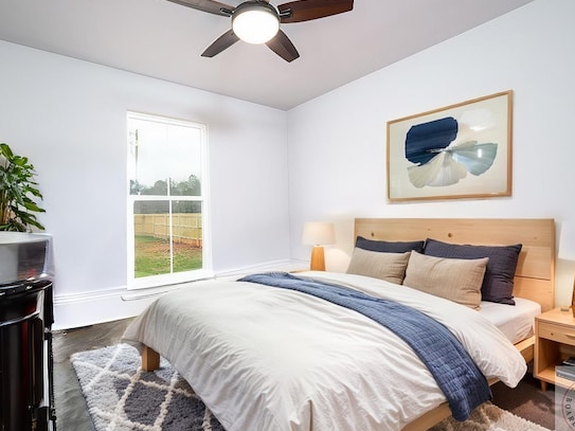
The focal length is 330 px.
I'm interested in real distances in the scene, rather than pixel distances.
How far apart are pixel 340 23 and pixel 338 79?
3.78 feet

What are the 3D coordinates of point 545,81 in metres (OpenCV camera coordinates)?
(1.89, -0.98, 2.33)

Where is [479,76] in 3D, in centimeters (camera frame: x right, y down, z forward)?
(162, -117, 272)

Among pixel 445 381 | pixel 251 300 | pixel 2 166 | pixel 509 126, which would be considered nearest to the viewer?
pixel 445 381

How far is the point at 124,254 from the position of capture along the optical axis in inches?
146

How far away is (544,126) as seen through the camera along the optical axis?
7.66 ft

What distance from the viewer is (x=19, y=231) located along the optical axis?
2891mm

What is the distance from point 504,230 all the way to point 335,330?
1821 mm

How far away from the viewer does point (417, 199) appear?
3.18 meters

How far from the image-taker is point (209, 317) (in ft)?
5.88

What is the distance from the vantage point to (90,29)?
2874 mm

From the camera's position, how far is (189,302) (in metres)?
2.09

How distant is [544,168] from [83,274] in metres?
4.23

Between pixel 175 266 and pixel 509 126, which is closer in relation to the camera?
pixel 509 126

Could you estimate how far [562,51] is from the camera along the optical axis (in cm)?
224

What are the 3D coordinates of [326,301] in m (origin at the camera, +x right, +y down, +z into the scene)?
(0.24, 0.51, 1.96)

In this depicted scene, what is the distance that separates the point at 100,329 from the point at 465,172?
3763mm

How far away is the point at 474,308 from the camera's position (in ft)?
6.88

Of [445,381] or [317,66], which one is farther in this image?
[317,66]

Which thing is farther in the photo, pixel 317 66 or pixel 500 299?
pixel 317 66

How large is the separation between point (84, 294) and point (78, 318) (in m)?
0.23

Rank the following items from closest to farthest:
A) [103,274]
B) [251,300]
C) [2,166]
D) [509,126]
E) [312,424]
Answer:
[312,424] → [251,300] → [509,126] → [2,166] → [103,274]

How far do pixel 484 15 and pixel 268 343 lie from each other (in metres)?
2.92
